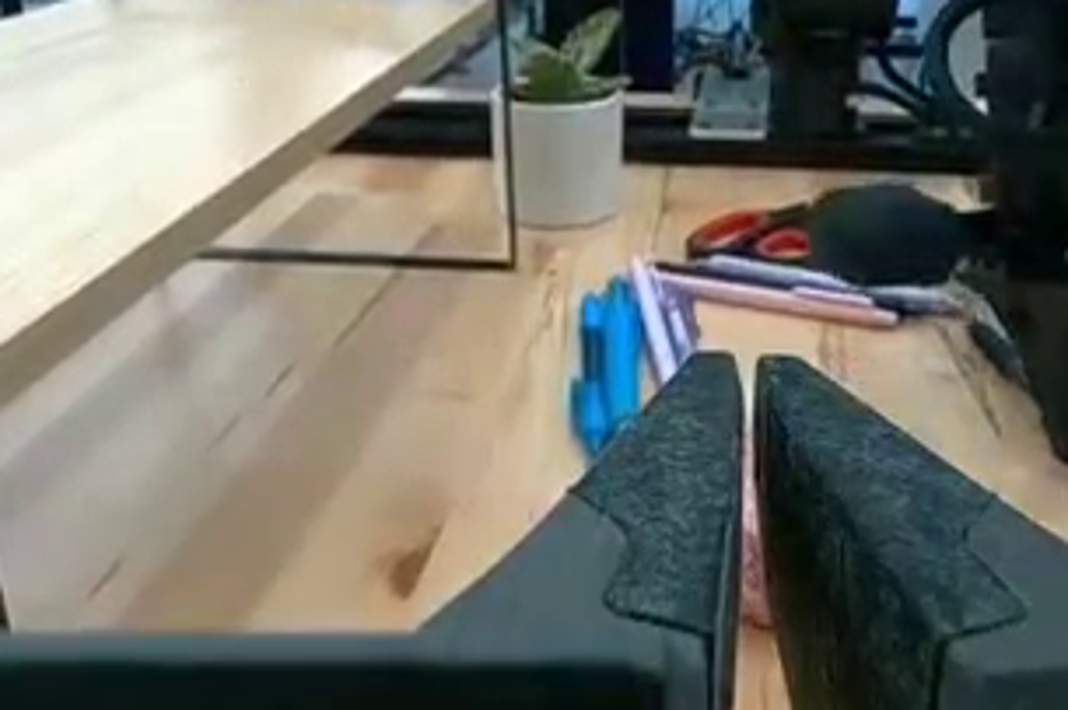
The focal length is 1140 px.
Measured end to end, the small potted plant is approximately 103 millimeters.
